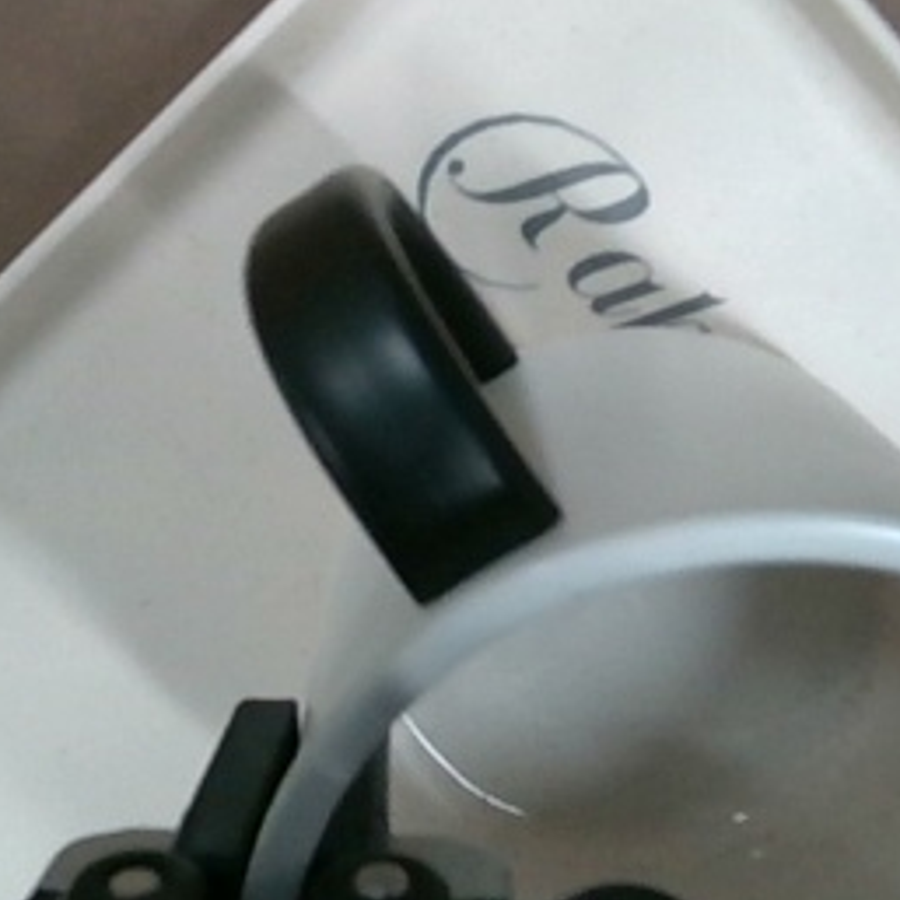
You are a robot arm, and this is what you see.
Input: Guess the length of the black loop handle.
Output: 3.8 cm
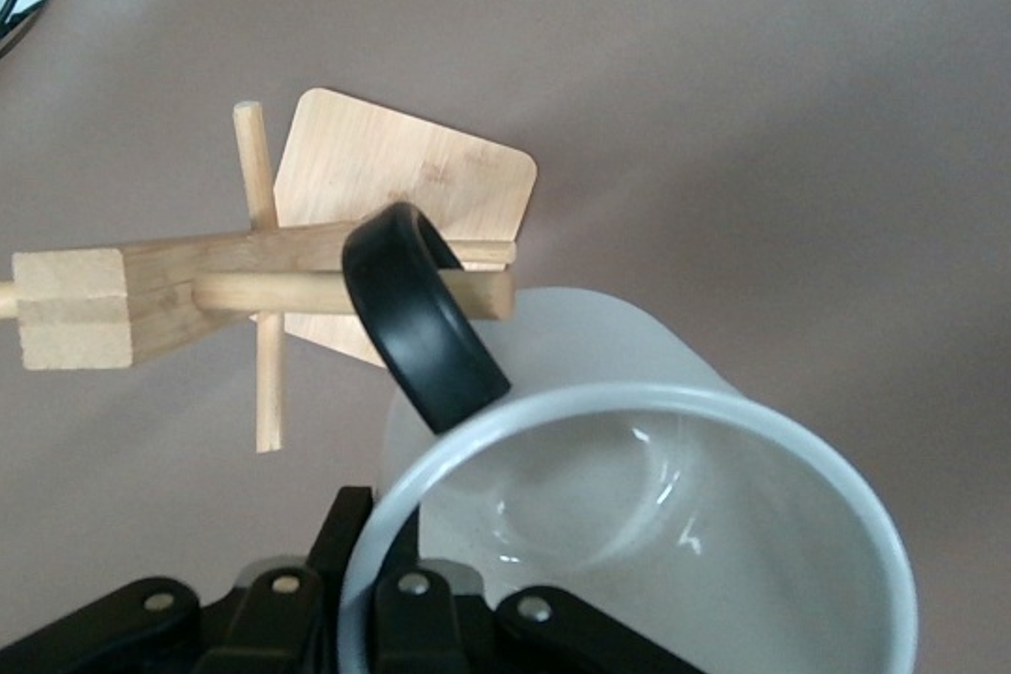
Input: Guess the length of the black handle.
Output: 3.9 cm
